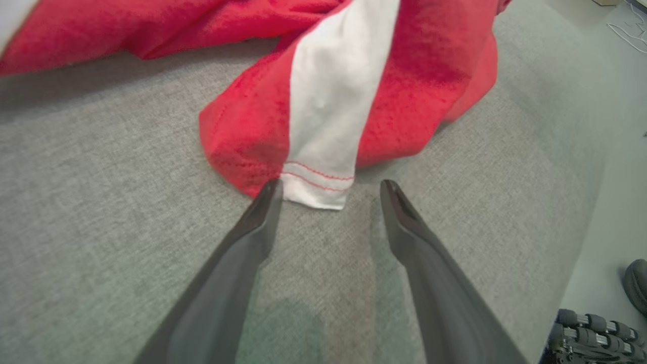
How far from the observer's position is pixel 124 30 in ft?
0.280

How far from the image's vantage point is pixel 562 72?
23.5 centimetres

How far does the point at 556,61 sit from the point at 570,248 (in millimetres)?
202

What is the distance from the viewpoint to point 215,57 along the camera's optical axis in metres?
0.122

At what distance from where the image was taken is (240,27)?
11.0 cm

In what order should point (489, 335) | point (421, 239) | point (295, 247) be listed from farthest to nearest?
1. point (295, 247)
2. point (421, 239)
3. point (489, 335)

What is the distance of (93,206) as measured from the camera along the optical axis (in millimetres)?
81

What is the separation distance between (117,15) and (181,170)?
5.7 cm

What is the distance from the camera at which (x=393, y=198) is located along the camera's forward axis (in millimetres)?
92

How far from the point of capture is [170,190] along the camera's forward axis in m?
0.091

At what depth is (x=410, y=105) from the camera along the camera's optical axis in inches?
3.52

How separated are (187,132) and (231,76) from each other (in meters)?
0.038

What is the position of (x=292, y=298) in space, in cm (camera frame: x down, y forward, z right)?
(4.5, 8.8, -1.1)

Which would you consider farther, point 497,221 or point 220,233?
point 497,221

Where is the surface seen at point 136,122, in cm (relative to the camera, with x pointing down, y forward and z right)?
(-2.1, 9.8, -7.6)

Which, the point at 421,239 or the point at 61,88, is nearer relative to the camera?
the point at 421,239

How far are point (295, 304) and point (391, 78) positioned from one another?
87 mm
